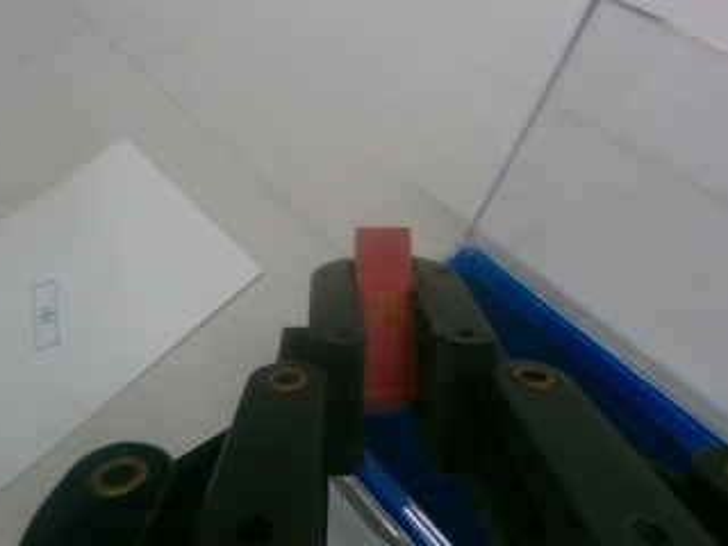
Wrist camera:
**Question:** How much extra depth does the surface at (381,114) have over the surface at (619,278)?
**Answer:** 4.5 centimetres

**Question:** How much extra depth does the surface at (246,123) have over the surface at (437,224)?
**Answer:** 3.1 centimetres

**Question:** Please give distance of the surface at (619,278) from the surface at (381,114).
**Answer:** 12.3 centimetres

